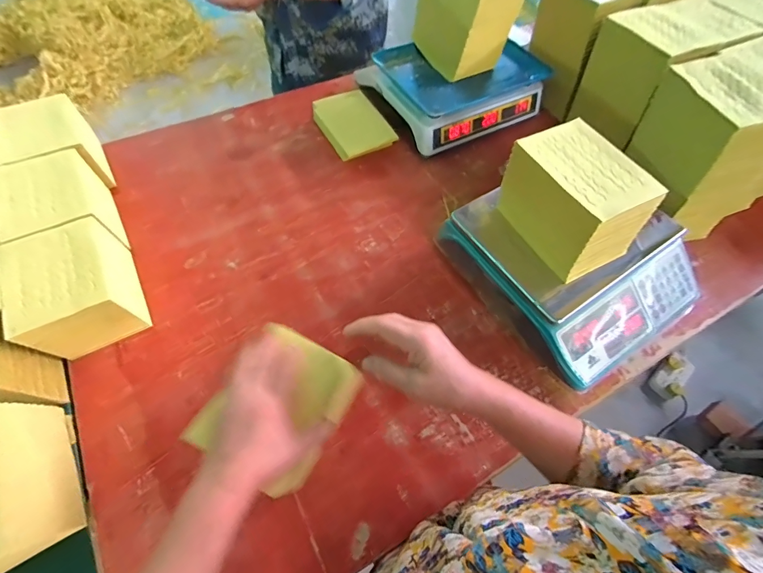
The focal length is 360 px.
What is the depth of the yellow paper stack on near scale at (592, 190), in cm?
51.2
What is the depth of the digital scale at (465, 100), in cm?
80.6
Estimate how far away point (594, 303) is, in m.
0.527
